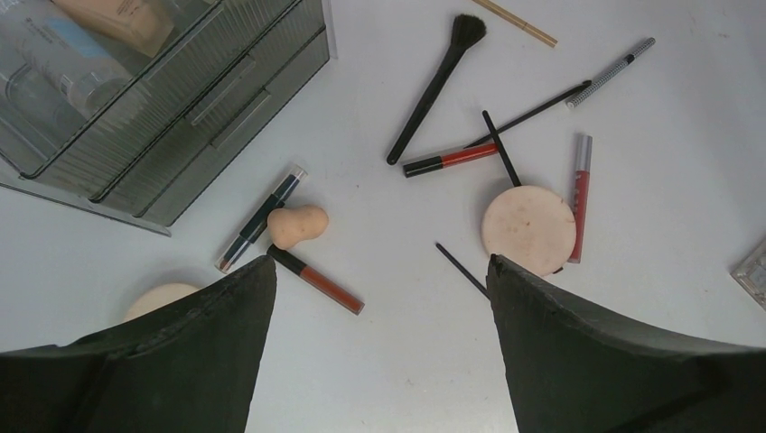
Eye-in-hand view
<question>Suppose the wrist-camera picture is spun 180 degrees. Of the round tan compact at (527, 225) or the bottle at (62, 53), which ends up closer to the image's top?</question>
<answer>the round tan compact</answer>
<question>After exchanging the positions of the round tan compact and the bottle at (62, 53), would the camera see the bottle at (62, 53) as the nearer of the two?</question>
<answer>no</answer>
<question>If you edit the photo so the round tan compact and the bottle at (62, 53) trade places, would the bottle at (62, 53) then be on the left or right of the round tan compact?</question>
<answer>right</answer>
<question>To shift a zoomed-in viewing window from the round tan compact over to the bottle at (62, 53), would the window move right or left?</question>
<answer>left</answer>
<question>If a waterline drawn on the image rose steadily from its bottom edge, which of the round tan compact or the bottle at (62, 53) would it reach last?</question>
<answer>the bottle</answer>
<question>Judging sizes from this photo as if everything were the same distance away, would you underestimate or overestimate the size of the bottle at (62, 53) relative to the round tan compact?</question>
<answer>overestimate</answer>
